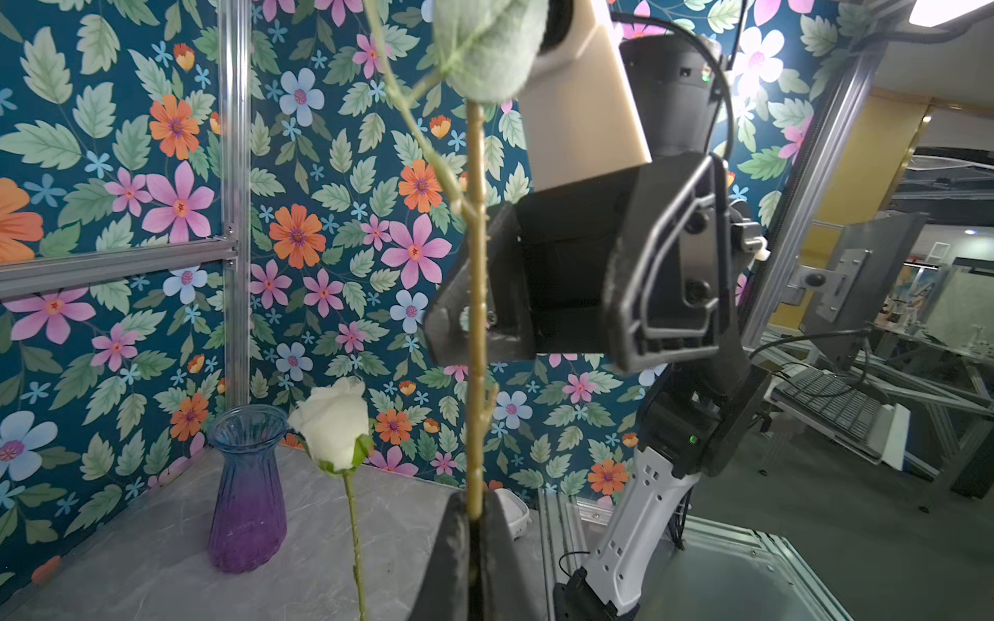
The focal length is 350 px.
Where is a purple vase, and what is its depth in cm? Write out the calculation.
Position in the image: (246, 432)
Edge pixels: (247, 571), (248, 405)
Size in the image = sqrt((248 - 247)^2 + (571 - 405)^2) = 166 px
Physical size: about 24.3 cm
Depth = focal length * physical size / size in the image = 350 * 24.3 / 166 = 51.2 cm
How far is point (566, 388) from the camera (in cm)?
75.4
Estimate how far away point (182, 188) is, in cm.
59.2
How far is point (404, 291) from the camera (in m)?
0.733
